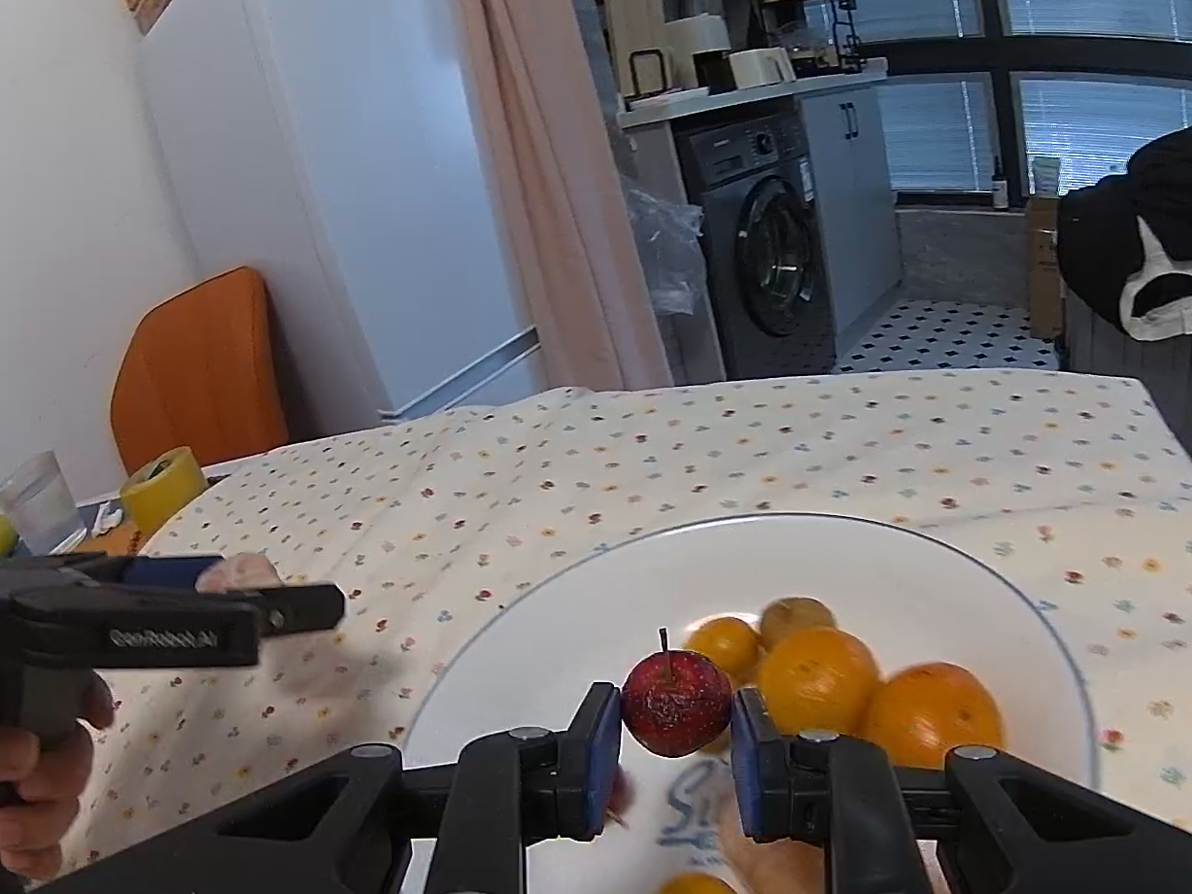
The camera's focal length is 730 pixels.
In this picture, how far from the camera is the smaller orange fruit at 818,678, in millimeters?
205 mm
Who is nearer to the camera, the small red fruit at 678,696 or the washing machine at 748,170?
The small red fruit
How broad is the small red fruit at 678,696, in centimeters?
2.1 cm
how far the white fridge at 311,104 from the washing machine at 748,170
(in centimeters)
110.3 cm
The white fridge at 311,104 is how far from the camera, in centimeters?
77.6 cm
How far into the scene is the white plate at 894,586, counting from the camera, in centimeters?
24.1 cm
